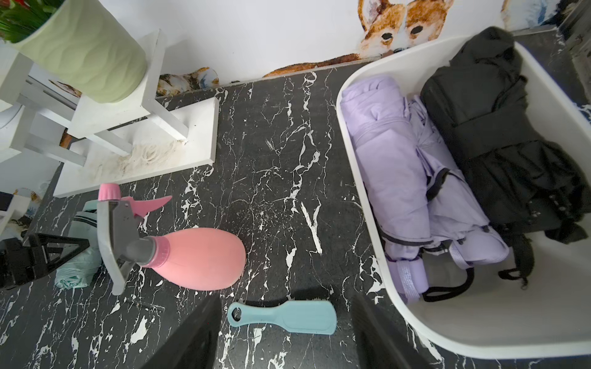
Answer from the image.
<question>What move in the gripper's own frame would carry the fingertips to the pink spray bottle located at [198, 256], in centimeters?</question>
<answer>Left: 11.0 centimeters, down: 9.5 centimeters, forward: 12.6 centimeters</answer>
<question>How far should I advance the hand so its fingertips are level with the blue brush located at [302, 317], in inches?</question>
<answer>4.2 inches</answer>
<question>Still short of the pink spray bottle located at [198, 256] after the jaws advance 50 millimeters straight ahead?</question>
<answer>Yes</answer>
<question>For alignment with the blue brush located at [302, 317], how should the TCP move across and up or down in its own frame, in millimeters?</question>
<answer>Right: 19 millimeters, down: 174 millimeters</answer>
